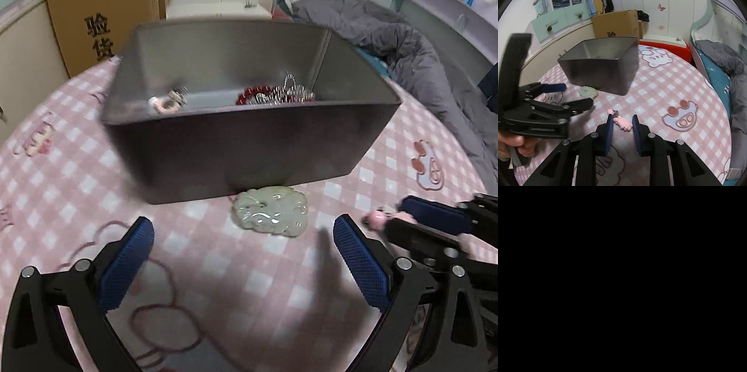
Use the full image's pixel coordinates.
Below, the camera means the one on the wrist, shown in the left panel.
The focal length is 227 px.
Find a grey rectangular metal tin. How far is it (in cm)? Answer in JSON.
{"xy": [250, 148], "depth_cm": 9.8}
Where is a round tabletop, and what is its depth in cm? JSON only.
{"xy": [60, 185], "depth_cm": 11.8}
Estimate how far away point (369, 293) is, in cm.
6.6
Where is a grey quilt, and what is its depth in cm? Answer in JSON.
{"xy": [406, 50], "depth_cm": 74.9}
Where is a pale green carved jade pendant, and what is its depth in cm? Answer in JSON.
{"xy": [271, 212], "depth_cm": 12.2}
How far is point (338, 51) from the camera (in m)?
0.144
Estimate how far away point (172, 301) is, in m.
0.091
